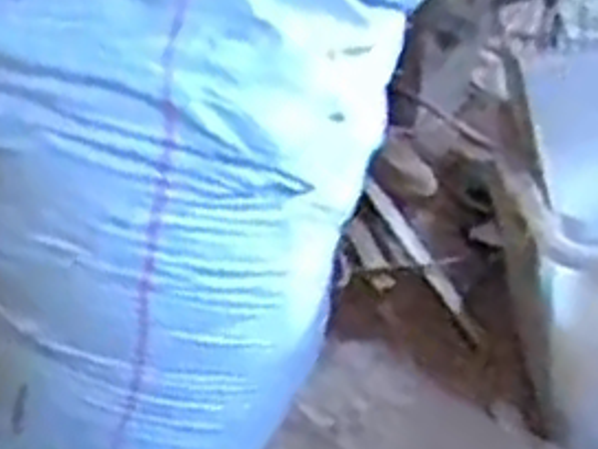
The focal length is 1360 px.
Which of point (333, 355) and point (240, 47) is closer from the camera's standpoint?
point (240, 47)

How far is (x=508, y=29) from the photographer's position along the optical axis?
7.279 feet

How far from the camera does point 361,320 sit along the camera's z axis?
1.922 m

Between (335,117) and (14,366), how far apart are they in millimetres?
444

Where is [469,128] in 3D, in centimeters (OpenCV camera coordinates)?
(27.9, -15.7, 226.0)

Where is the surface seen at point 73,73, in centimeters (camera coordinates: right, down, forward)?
(-22.2, -14.8, 132.8)

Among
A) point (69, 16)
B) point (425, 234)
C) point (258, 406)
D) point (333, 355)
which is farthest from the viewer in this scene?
point (425, 234)

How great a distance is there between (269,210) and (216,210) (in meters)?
0.063

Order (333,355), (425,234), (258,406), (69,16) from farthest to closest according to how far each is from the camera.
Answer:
(425,234)
(333,355)
(258,406)
(69,16)

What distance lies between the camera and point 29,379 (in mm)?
1486

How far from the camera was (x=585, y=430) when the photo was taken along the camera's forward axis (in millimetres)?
1924

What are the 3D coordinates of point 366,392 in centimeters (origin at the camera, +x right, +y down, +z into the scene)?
(8.6, 21.7, 178.8)

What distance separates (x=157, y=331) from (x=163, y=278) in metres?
0.075

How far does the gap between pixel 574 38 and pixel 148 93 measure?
1.413m

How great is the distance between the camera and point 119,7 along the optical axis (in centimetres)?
131.7

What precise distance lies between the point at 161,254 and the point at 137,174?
8.8cm

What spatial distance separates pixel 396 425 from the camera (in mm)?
1769

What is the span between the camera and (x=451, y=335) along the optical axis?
1966mm

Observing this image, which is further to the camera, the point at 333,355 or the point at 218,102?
the point at 333,355

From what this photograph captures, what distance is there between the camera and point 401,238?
205.8 centimetres

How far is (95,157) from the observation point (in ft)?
4.436

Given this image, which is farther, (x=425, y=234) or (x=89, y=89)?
(x=425, y=234)

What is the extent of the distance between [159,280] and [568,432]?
0.781m
